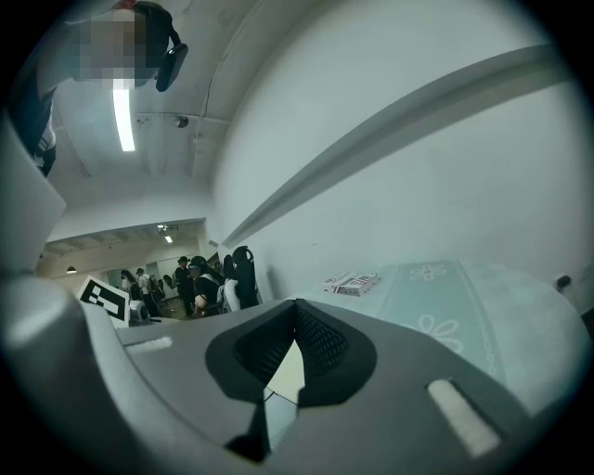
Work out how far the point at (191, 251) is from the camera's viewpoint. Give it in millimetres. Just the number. 5636
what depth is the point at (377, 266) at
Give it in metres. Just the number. 0.766
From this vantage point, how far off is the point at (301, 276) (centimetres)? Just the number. 127.0
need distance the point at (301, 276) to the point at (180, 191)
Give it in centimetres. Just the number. 302.1
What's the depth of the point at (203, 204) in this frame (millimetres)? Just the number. 2649
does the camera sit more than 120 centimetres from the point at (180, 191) yep
